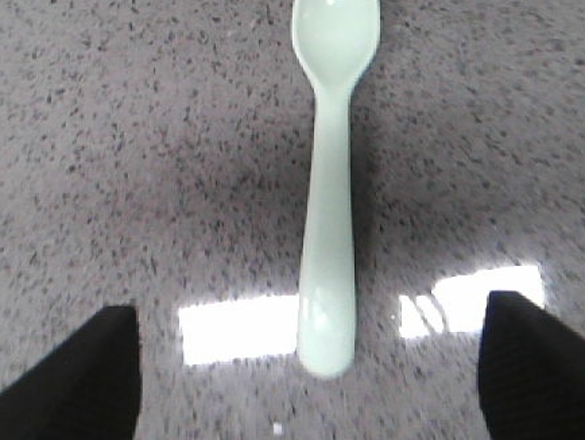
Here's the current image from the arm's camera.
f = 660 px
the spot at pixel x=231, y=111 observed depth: 0.259 m
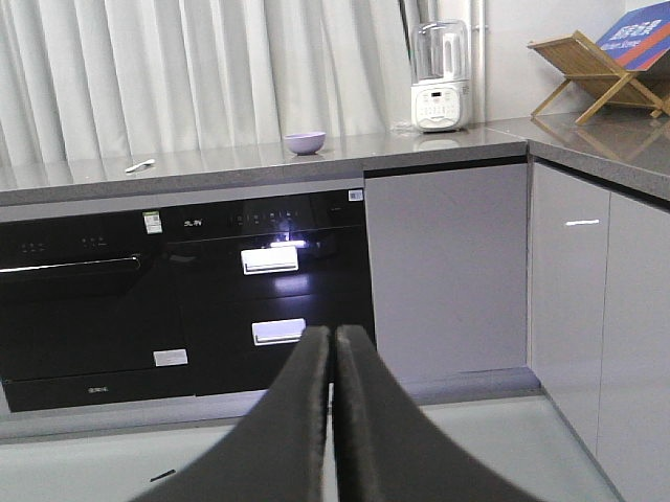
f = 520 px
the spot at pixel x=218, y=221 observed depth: 1.447 m
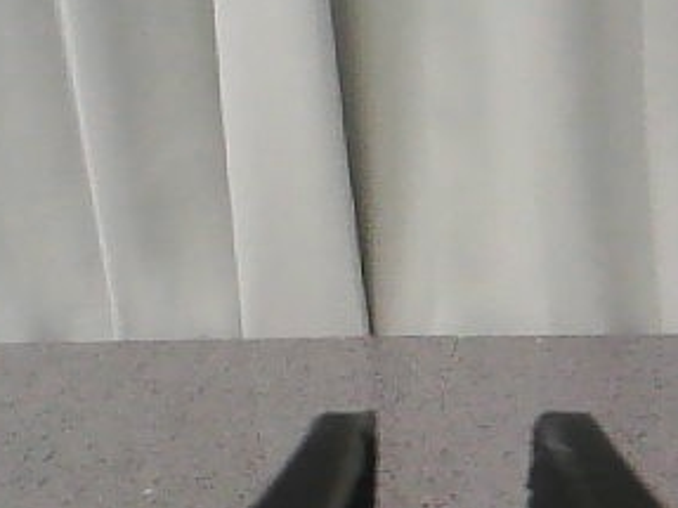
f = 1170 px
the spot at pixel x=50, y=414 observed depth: 0.788 m
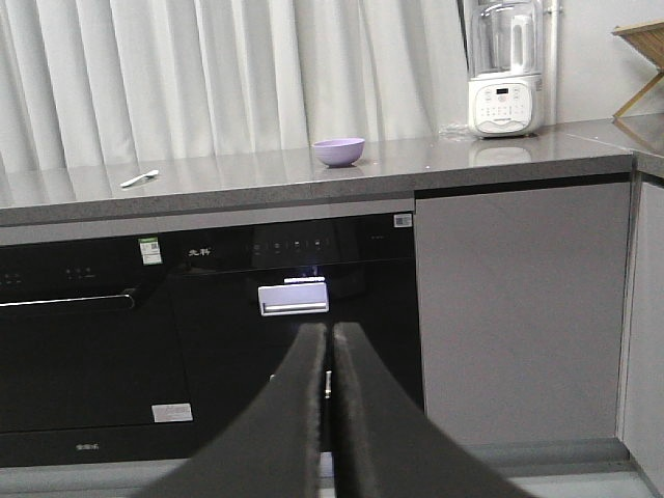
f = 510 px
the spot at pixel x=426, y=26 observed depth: 1.642 m
